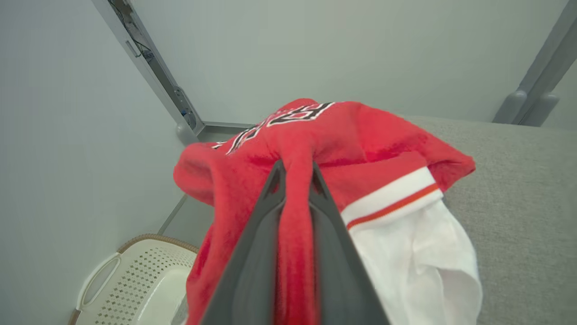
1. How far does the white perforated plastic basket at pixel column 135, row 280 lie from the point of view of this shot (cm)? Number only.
49.3
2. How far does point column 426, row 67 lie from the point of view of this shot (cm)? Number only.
48.7
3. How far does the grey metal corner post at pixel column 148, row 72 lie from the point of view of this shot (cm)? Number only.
46.7
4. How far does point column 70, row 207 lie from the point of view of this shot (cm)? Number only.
37.3
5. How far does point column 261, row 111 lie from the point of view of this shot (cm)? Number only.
74.5
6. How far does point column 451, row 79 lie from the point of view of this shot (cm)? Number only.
48.8
